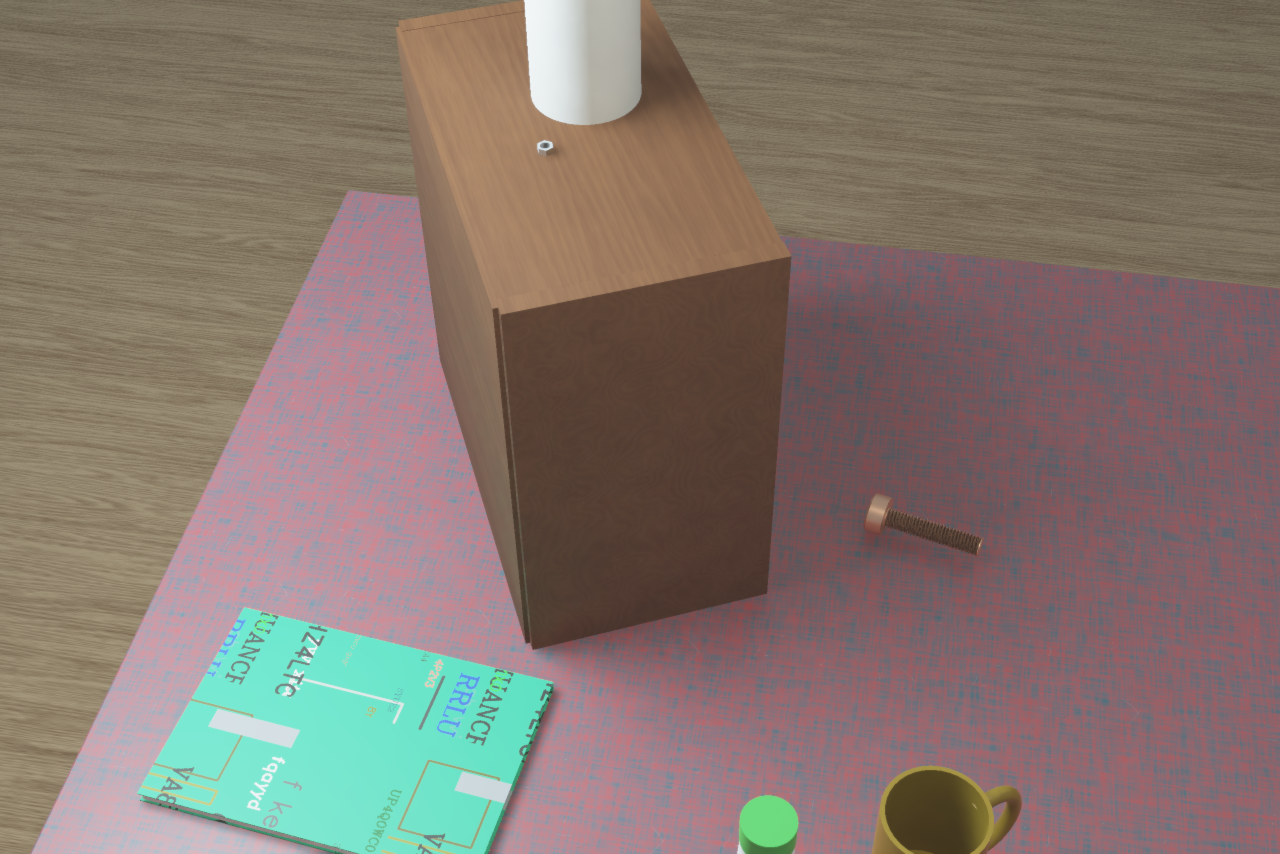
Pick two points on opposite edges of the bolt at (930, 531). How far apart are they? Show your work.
Actual size ≈ 8.9 cm
Edges: (867, 510), (980, 548)
Size in pixels = √((980 - 867)² + (548 - 510)²) = 119 px
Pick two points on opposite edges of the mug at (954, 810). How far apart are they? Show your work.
Actual size ≈ 9.3 cm
Edges: (879, 810), (1020, 810)
Size in pixels = 1020 - 879 = 141 px
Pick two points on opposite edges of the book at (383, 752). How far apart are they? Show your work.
Actual size ≈ 24.2 cm
Edges: (188, 705), (514, 784)
Size in pixels = √((514 - 188)² + (784 - 705)²) = 335 px
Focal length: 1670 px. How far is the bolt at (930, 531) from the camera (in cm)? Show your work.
Depth = focal length · actual size / size in pixels = 1670 · 8.9 / 119 = 124.9 cm
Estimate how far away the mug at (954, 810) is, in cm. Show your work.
Depth = focal length · actual size / size in pixels = 1670 · 9.3 / 141 = 110.1 cm
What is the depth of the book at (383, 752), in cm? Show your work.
Depth = focal length · actual size / size in pixels = 1670 · 24.2 / 335 = 120.6 cm
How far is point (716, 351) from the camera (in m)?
1.053
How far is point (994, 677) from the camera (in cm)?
119.6
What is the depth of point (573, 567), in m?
1.164
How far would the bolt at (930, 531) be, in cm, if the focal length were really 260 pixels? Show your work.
Depth = focal length · actual size / size in pixels = 260 · 8.9 / 119 = 19.4 cm
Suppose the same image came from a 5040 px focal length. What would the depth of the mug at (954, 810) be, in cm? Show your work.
Depth = focal length · actual size / size in pixels = 5040 · 9.3 / 141 = 332.4 cm
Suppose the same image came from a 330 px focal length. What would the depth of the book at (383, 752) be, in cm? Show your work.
Depth = focal length · actual size / size in pixels = 330 · 24.2 / 335 = 23.8 cm
